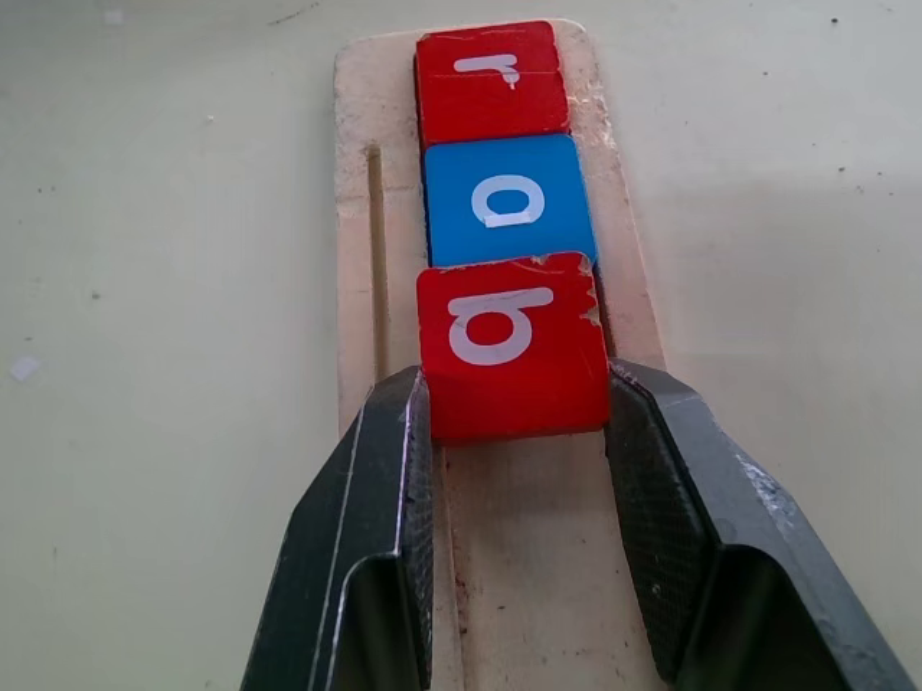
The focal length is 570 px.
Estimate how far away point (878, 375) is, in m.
0.11
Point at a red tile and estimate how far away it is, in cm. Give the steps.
Position in the image: (510, 331)
Endpoints: (423, 359), (602, 338)
Size in the image = sqrt((602 - 423)^2 + (359 - 338)^2) = 180 px
Physical size ≈ 2.9 cm
Distance from the camera = focal length * physical size / size in the image = 570 * 2.9 / 180 = 9.2 cm
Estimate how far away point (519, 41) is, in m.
0.12
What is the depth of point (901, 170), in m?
0.12
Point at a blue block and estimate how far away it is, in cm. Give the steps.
Position in the image: (504, 197)
Endpoints: (428, 208), (585, 198)
Size in the image = sqrt((585 - 428)^2 + (208 - 198)^2) = 157 px
Physical size ≈ 3.0 cm
Distance from the camera = focal length * physical size / size in the image = 570 * 3.0 / 157 = 10.9 cm
